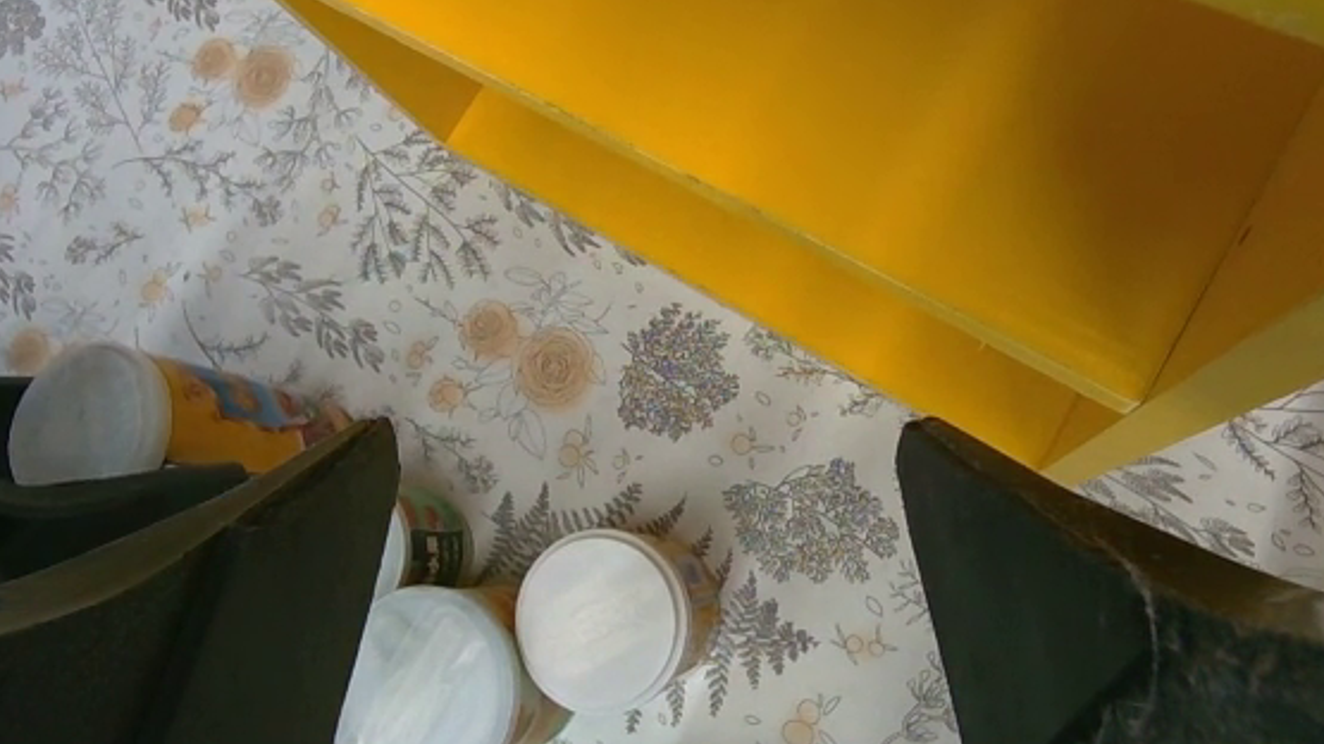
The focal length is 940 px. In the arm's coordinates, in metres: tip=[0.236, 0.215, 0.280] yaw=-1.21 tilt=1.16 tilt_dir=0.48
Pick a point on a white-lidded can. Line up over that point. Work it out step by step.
White-lidded can: pixel (614, 606)
Where the gripper would land: (823, 522)
Gap right in the picture ≈ -0.070 m
Gap up in the picture ≈ -0.033 m
Picture right, in the arm's axes = (cos(yaw), sin(yaw)) = (cos(-1.21), sin(-1.21)) = (0.353, -0.936)
Picture up, in the arm's axes = (-sin(yaw), cos(yaw)) = (0.936, 0.353)
Move = gap right · picture right + gap up · picture up = -0.070 · (0.353, -0.936) + (-0.033) · (0.936, 0.353) = (-0.056, 0.054) m
New position = tip + move = (0.236, 0.215) + (-0.056, 0.054) = (0.180, 0.269) m
Distance to move = √((-0.056)² + 0.054²) = 0.078 m
Lined up before moving (within 0.02 m)? 0.078 ≥ 0.02, so no
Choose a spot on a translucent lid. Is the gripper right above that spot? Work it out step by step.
Translucent lid: pixel (430, 709)
Where the gripper would land: (823, 522)
Gap right in the picture ≈ -0.135 m
Gap up in the picture ≈ -0.070 m
Picture right, in the arm's axes = (cos(yaw), sin(yaw)) = (cos(-1.21), sin(-1.21)) = (0.353, -0.936)
Picture up, in the arm's axes = (-sin(yaw), cos(yaw)) = (0.936, 0.353)
Move = gap right · picture right + gap up · picture up = -0.135 · (0.353, -0.936) + (-0.070) · (0.936, 0.353) = (-0.113, 0.102) m
New position = tip + move = (0.236, 0.215) + (-0.113, 0.102) = (0.123, 0.317) m
Distance to move = √((-0.113)² + 0.102²) = 0.152 m
Lined up (within 0.02 m)? 0.152 ≥ 0.02, so no
